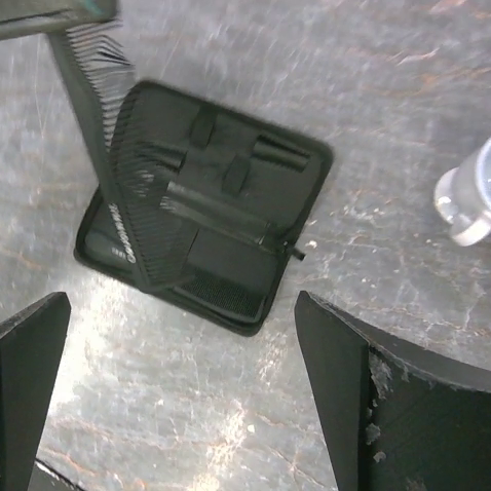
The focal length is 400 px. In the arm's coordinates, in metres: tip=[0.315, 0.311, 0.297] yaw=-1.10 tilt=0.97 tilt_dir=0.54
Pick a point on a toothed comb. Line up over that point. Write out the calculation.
Toothed comb: at (107, 152)
Going straight down, the gripper lands at: (212, 292)
Offset right in the image ≈ -0.033 m
Offset up in the image ≈ 0.062 m
Image right, in the arm's axes = (cos(yaw), sin(yaw)) = (cos(-1.10), sin(-1.10)) = (0.454, -0.891)
Image up, in the arm's axes = (-sin(yaw), cos(yaw)) = (0.891, 0.454)
Move = offset right × image right + offset up × image up = -0.033 × (0.454, -0.891) + 0.062 × (0.891, 0.454) = (0.040, 0.058) m
New position = tip + move = (0.315, 0.311) + (0.040, 0.058) = (0.355, 0.369) m
Distance to move = √(0.040² + 0.058²) = 0.070 m
Lined up before moving (within 0.02 m)? 0.070 ≥ 0.02, so no
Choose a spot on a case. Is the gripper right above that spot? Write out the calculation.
Case: at (219, 202)
Going straight down, the gripper lands at: (212, 292)
Offset right in the image ≈ 0.009 m
Offset up in the image ≈ 0.093 m
Image right, in the arm's axes = (cos(yaw), sin(yaw)) = (cos(-1.10), sin(-1.10)) = (0.454, -0.891)
Image up, in the arm's axes = (-sin(yaw), cos(yaw)) = (0.891, 0.454)
Move = offset right × image right + offset up × image up = 0.009 × (0.454, -0.891) + 0.093 × (0.891, 0.454) = (0.087, 0.034) m
New position = tip + move = (0.315, 0.311) + (0.087, 0.034) = (0.402, 0.345) m
Distance to move = √(0.087² + 0.034²) = 0.093 m
Lined up (within 0.02 m)? 0.093 ≥ 0.02, so no
